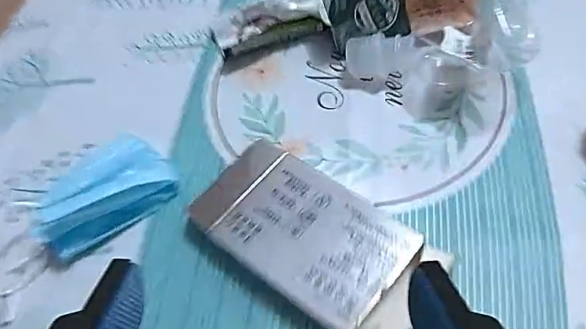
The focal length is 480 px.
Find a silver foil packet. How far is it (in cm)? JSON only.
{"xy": [309, 244], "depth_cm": 22.9}
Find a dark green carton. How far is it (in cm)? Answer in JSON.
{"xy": [364, 4], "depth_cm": 30.3}
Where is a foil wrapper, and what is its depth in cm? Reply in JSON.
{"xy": [267, 25], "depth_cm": 34.4}
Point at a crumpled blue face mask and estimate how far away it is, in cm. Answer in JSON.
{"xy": [105, 197], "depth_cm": 26.0}
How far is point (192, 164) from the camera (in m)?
0.297
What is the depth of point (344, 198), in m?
0.240
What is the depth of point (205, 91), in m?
0.334
